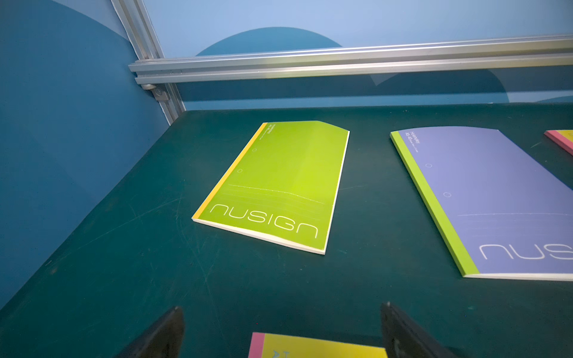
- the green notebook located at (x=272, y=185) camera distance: 247 millimetres
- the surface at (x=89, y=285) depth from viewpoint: 185 millimetres
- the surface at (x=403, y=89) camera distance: 385 millimetres
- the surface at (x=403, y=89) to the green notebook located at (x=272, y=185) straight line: 331 millimetres
